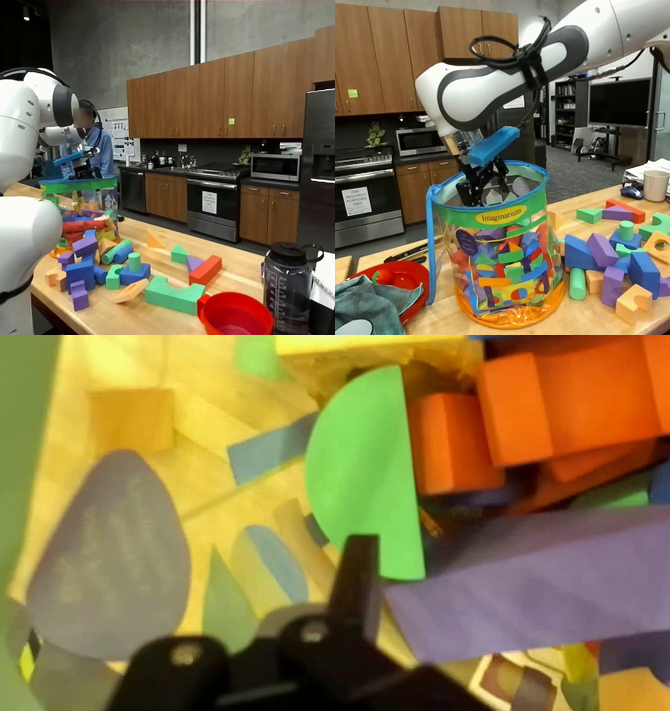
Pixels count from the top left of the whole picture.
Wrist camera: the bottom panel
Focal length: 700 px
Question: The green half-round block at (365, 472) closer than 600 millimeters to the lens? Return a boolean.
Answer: True

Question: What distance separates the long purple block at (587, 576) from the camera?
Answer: 24.7 centimeters

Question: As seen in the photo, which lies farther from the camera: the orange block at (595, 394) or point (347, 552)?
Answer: The orange block at (595, 394)

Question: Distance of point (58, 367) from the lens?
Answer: 47.8 centimeters

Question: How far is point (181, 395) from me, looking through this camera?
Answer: 44.2 centimeters

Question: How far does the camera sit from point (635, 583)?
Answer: 23.9 centimeters

